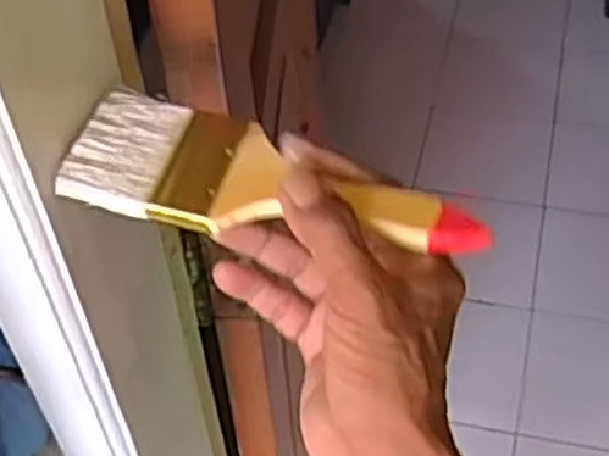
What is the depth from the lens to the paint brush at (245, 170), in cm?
38.4
